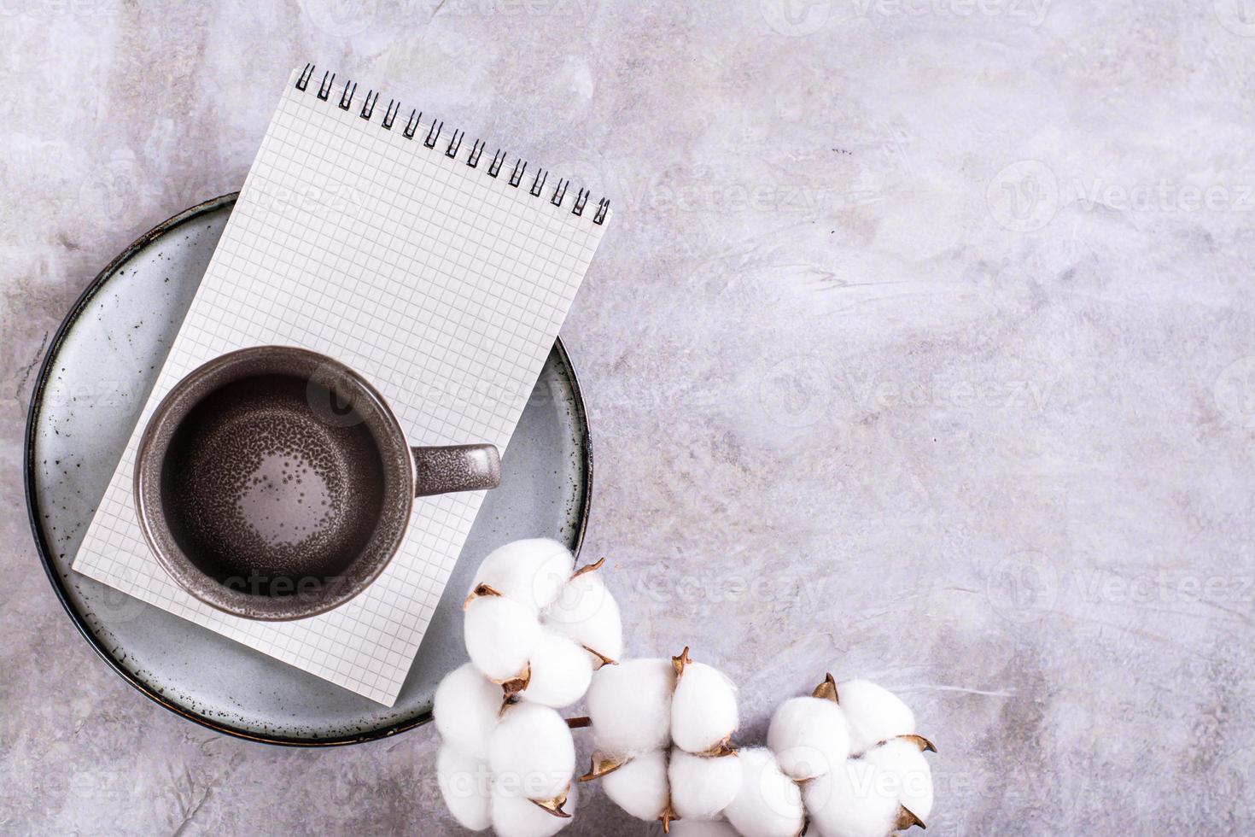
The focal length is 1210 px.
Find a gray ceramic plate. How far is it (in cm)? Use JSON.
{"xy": [176, 646], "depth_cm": 39.2}
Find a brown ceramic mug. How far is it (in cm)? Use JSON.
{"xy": [285, 482], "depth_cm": 36.6}
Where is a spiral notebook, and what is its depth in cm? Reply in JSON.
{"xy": [376, 307], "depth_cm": 39.5}
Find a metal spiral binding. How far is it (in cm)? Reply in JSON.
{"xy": [452, 142], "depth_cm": 40.0}
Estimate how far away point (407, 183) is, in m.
0.40
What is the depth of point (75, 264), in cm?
43.2
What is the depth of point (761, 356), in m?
0.45
